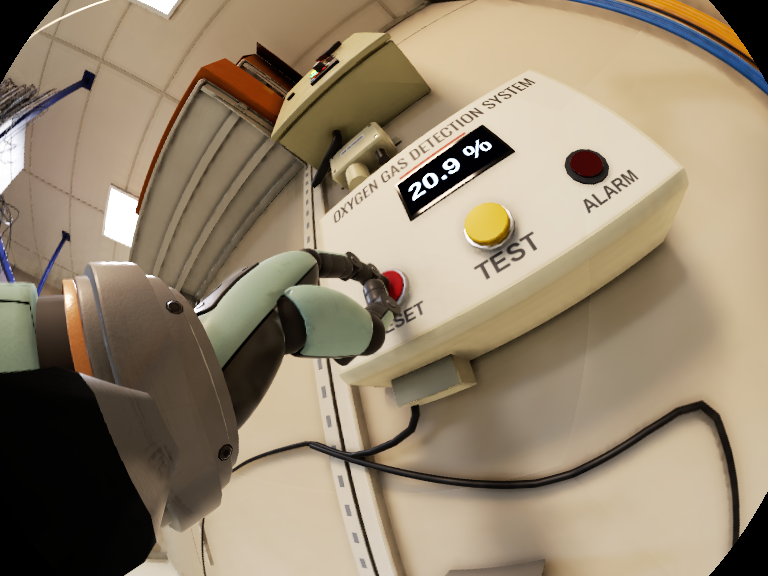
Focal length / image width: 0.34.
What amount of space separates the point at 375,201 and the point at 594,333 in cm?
23.4

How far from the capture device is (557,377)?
0.180 metres

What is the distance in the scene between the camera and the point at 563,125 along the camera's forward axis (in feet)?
0.456

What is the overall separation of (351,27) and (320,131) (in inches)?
46.98

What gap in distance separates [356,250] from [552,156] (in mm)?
180

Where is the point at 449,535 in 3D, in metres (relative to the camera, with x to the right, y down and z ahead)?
(0.065, 0.247, 0.172)

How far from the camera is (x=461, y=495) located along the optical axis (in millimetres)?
187

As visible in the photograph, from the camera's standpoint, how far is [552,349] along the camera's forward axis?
191mm

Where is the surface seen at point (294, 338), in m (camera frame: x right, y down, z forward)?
(-0.027, 0.015, 0.074)

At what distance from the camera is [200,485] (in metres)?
0.028

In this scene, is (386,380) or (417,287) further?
(386,380)

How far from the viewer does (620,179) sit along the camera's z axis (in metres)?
0.105

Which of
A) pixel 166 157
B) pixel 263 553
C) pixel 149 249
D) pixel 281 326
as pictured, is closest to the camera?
pixel 281 326

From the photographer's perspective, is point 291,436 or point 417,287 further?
point 291,436

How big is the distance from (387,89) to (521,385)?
538mm

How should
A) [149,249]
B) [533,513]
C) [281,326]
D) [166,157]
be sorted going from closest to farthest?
[281,326] < [533,513] < [166,157] < [149,249]

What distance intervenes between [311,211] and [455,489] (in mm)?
516

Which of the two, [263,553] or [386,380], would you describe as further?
[263,553]

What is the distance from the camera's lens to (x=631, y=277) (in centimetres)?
15.8

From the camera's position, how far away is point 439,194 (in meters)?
0.191

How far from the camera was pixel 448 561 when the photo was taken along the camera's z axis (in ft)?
0.515

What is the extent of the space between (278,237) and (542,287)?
0.607 metres

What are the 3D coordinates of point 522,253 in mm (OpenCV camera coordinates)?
(82, -20, 139)
